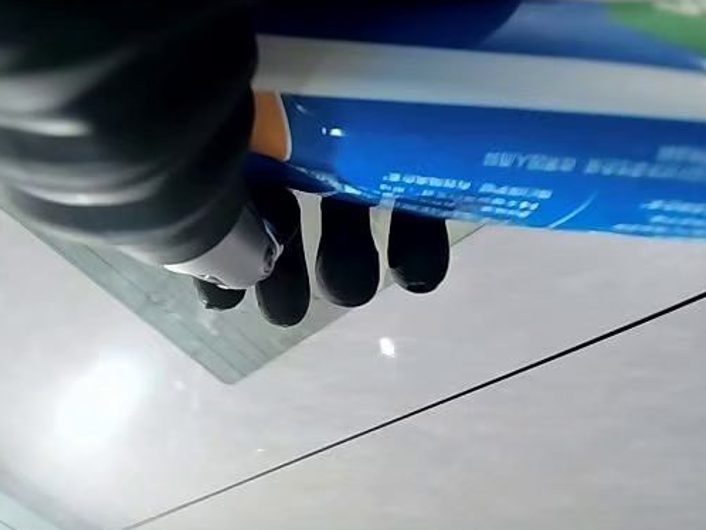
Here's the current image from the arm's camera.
Find the distance between point <226, 227> and the camera. In cm, please. -> I'd say 8.7 cm.
Tell which is farther away: point <423, 101> or point <10, 262>. -> Point <10, 262> is the farther one.
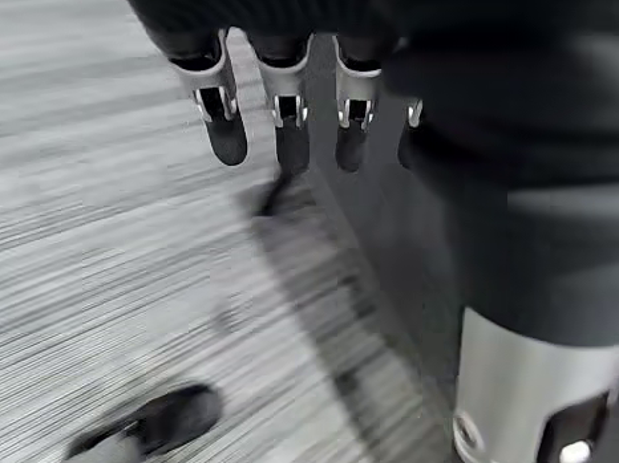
Find the distance between point <8, 438> and the camera. In cm, please. -> I'd say 49.5 cm.
Tell which is farther away: point <351, 449> or point <146, 411>. -> Point <351, 449> is the farther one.
